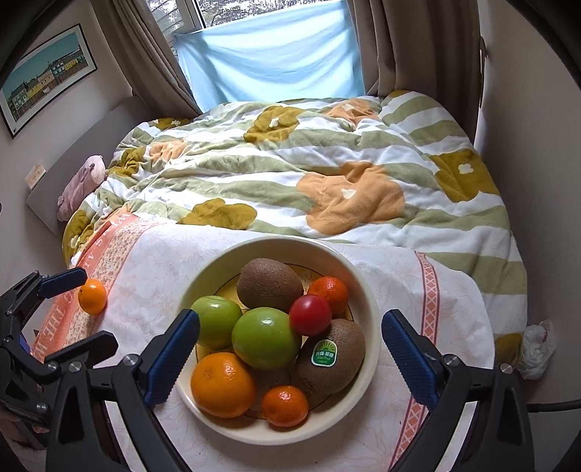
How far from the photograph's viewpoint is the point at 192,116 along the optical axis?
51.99 inches

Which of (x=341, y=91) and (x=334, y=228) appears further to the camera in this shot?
(x=341, y=91)

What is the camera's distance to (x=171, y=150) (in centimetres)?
93.3

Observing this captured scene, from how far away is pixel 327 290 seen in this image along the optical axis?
183 millimetres

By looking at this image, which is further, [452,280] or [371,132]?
[371,132]

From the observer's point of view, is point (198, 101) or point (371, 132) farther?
point (198, 101)

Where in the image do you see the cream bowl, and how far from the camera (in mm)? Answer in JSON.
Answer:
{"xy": [366, 292], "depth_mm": 178}

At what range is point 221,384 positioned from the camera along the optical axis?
0.444 feet

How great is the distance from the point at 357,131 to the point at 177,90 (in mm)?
1242

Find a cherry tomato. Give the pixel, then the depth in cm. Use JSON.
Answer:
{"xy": [310, 314], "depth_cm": 15.3}

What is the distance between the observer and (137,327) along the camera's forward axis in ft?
0.781

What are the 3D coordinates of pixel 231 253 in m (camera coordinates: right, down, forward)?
(-0.063, 0.019, 0.238)

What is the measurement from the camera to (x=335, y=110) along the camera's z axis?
82.9cm

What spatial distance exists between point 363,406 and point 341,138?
26.03 inches

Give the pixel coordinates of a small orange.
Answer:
(91, 296)

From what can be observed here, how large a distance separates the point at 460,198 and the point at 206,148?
922mm

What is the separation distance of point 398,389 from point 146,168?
1.219 metres

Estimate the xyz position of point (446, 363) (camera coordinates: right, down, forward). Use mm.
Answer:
(59, 47, 60)

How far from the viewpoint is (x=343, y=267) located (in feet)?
0.653

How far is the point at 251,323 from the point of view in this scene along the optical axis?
0.160m
